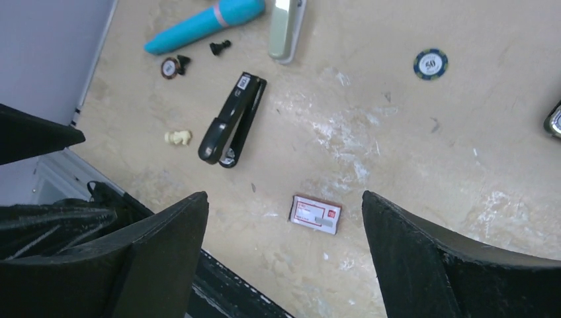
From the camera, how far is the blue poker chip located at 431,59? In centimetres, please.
36.4 cm.
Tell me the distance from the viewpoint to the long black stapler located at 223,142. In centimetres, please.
41.8 cm.
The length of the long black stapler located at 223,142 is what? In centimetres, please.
14.0 cm.
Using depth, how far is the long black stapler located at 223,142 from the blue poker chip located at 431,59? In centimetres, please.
30.0 cm.
